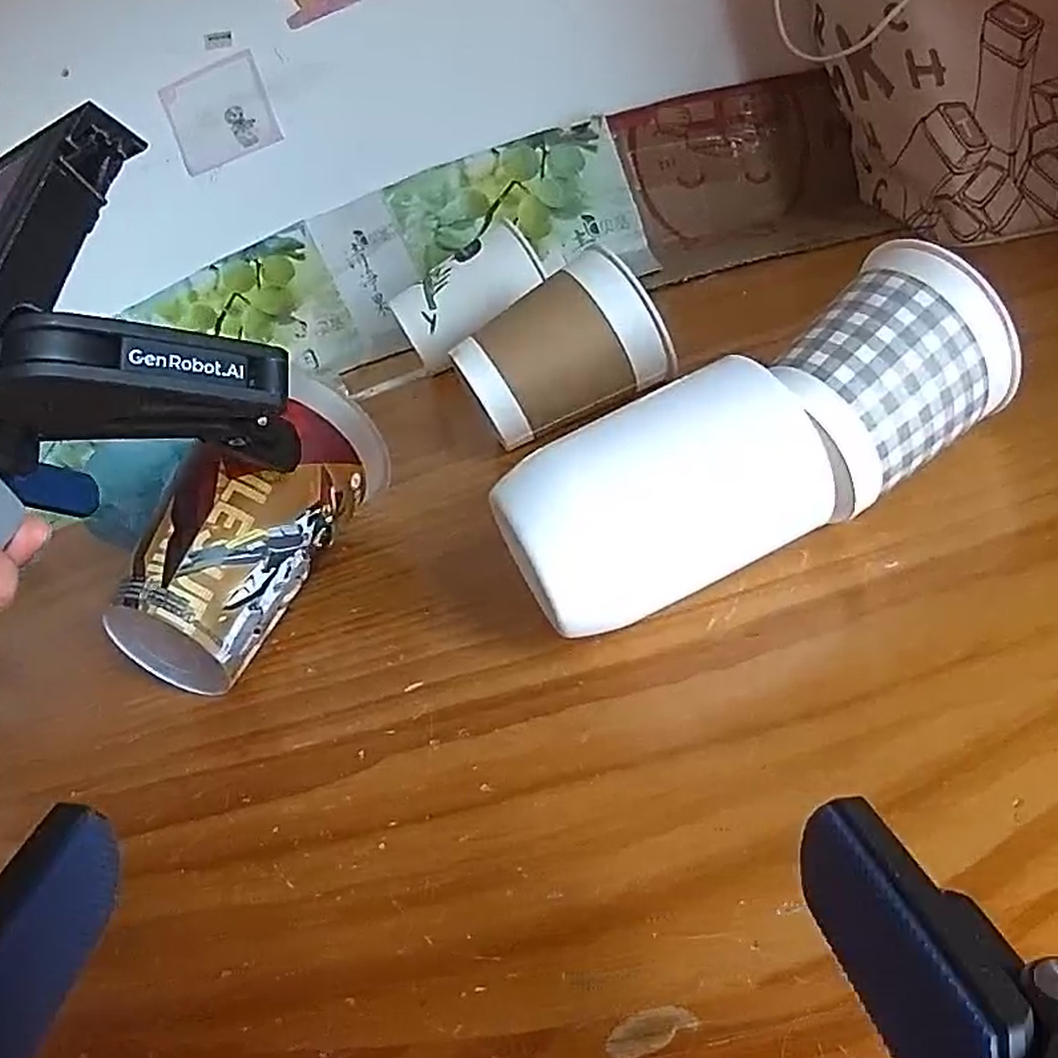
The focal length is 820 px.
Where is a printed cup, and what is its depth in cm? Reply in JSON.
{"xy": [233, 545], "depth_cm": 28.0}
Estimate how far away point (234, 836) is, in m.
0.236
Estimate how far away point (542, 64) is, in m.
0.452
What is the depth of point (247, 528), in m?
0.284
